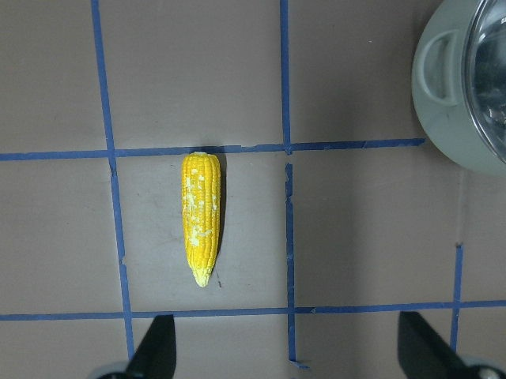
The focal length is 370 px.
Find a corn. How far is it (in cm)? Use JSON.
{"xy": [201, 166], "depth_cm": 45.1}
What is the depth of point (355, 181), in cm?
50.0
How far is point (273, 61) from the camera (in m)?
0.472
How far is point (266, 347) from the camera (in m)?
0.547
